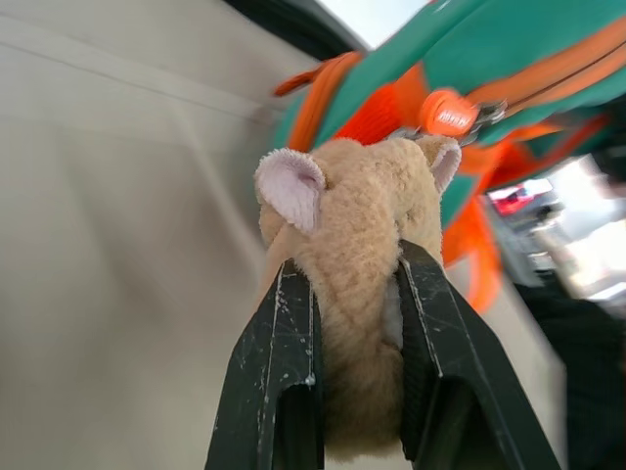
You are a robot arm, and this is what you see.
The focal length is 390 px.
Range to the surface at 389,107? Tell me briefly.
0.161 meters from the camera.
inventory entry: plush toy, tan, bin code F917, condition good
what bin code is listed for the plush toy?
bin code F917
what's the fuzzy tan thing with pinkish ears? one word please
plushie
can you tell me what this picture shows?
a black gripper is holding a tan stuffed animal in front of a green and orange bag, with a blurry background.
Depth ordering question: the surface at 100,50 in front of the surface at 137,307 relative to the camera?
No.
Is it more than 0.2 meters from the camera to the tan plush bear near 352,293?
No.
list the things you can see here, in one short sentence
there's a tan plush toy, black gripper jaws, a green and orange bag with zippers, and a pale surface.
